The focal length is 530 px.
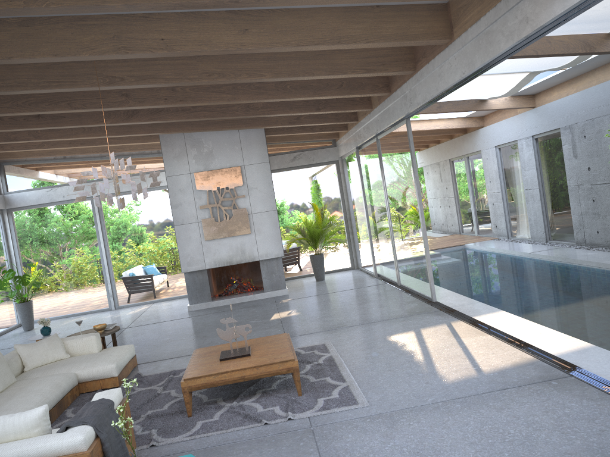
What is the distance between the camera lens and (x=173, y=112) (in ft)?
28.0

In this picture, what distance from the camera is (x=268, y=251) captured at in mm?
10551

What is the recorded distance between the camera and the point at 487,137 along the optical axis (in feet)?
46.6

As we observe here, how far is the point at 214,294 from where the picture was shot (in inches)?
449

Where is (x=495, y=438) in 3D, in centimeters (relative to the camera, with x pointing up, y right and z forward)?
(-137, 125, 346)

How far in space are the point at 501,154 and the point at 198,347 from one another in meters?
9.90

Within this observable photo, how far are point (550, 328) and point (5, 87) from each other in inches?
265

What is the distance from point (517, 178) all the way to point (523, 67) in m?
5.05

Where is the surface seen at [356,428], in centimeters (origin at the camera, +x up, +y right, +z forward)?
(-149, 38, 392)

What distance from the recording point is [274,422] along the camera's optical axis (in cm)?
425

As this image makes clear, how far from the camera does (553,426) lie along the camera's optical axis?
138 inches

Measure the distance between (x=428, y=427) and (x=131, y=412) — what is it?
2813mm

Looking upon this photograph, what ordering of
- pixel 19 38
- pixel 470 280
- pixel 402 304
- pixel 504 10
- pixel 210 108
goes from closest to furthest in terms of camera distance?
pixel 504 10
pixel 19 38
pixel 402 304
pixel 210 108
pixel 470 280

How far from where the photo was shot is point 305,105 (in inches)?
345

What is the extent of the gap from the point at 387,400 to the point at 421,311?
314 centimetres

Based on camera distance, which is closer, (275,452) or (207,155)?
(275,452)

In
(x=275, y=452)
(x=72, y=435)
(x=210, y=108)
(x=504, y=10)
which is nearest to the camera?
(x=72, y=435)

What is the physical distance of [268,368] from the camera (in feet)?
15.4

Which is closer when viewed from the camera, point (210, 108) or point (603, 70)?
point (210, 108)

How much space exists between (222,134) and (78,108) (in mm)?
3466

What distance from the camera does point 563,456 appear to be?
3.12 m

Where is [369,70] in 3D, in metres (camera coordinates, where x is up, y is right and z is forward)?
(1.94, 0.79, 6.48)

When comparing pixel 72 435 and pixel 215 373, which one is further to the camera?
pixel 215 373
